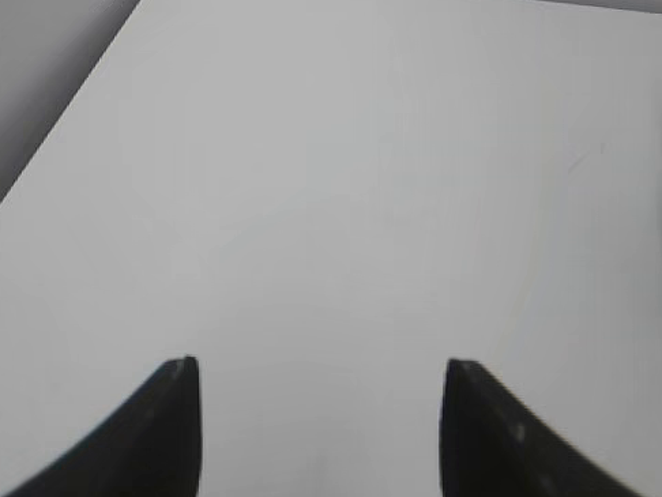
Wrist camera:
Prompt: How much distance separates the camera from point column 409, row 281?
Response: 428mm

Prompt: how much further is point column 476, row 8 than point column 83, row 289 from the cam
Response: 231mm

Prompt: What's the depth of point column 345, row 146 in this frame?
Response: 506mm

